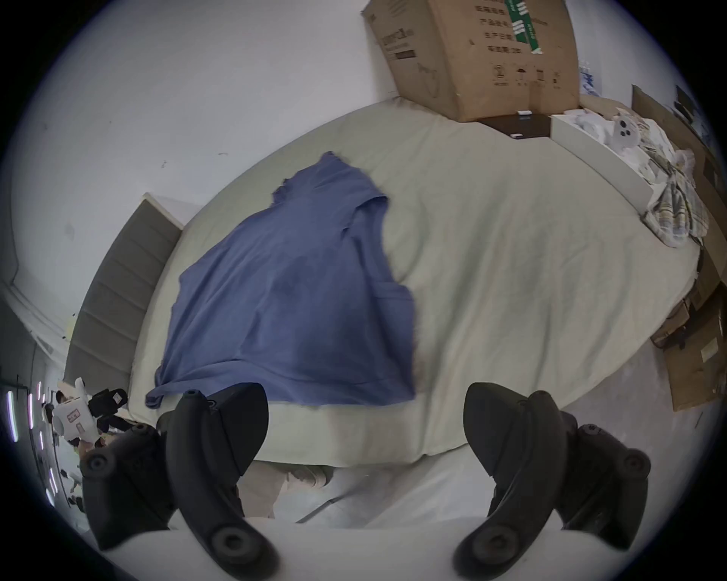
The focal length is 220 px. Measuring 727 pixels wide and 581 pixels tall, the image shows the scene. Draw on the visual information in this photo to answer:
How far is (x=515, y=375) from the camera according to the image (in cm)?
15.7

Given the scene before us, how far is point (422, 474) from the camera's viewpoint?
14.9 cm

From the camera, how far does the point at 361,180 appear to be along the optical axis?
14.87 inches

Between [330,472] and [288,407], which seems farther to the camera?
[288,407]

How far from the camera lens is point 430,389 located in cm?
18.3

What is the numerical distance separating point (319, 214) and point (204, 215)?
897mm

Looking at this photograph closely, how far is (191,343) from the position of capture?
1.187 feet

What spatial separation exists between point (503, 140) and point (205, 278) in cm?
77.6

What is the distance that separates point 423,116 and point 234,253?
26.07 inches

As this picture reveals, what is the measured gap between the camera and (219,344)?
32.4cm

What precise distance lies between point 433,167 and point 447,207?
0.120 m

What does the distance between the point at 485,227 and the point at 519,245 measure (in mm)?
51

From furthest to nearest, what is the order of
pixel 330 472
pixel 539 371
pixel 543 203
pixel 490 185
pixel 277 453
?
pixel 490 185 > pixel 543 203 > pixel 277 453 > pixel 330 472 > pixel 539 371

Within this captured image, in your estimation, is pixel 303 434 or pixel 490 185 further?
pixel 490 185

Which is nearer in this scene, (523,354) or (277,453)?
(523,354)

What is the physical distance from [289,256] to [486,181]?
13.86 inches

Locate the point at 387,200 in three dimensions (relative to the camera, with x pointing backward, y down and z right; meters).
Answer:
(-0.331, -0.148, 0.040)

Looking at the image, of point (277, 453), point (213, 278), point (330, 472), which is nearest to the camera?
point (330, 472)

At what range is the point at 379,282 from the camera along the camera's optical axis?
255 millimetres

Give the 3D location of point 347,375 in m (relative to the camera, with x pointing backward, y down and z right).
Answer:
(-0.211, 0.088, -0.016)

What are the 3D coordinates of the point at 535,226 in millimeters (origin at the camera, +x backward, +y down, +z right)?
(-215, -85, 226)

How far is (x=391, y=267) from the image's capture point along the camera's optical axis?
26.5cm

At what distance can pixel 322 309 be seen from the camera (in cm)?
26.4
